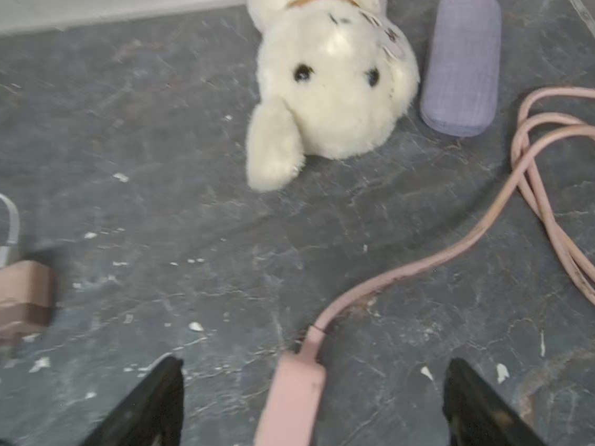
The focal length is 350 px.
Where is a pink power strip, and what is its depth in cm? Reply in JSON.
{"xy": [290, 413], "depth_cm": 19.3}
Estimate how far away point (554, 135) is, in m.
0.282
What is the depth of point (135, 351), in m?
0.253
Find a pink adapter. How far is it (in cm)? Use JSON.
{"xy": [10, 309], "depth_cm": 24.6}
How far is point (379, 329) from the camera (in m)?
0.248
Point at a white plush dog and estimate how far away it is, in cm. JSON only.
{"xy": [323, 47], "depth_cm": 25.1}
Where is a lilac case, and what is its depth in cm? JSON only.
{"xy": [463, 64], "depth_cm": 30.8}
